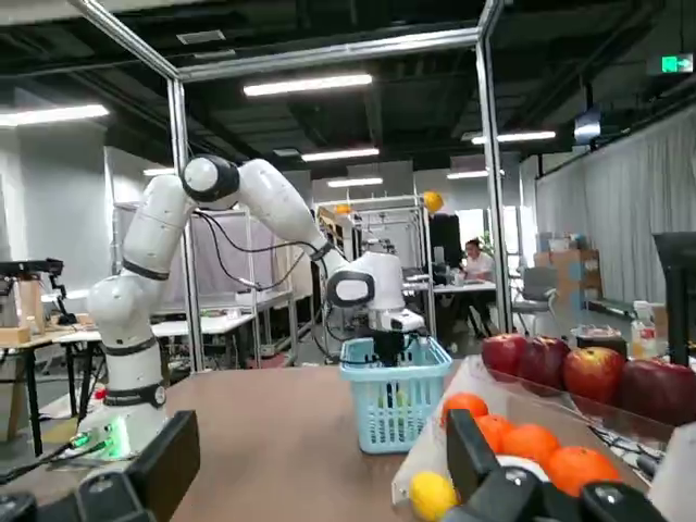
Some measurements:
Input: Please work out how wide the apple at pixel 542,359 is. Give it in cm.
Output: Something like 6.1cm.
